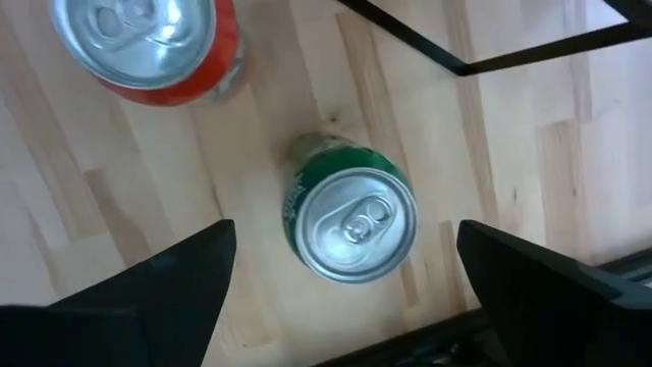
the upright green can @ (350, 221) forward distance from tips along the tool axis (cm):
3.2
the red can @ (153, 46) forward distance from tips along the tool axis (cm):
3.4
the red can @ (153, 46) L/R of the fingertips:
left
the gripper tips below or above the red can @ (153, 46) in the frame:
below
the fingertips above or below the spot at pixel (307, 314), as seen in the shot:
above
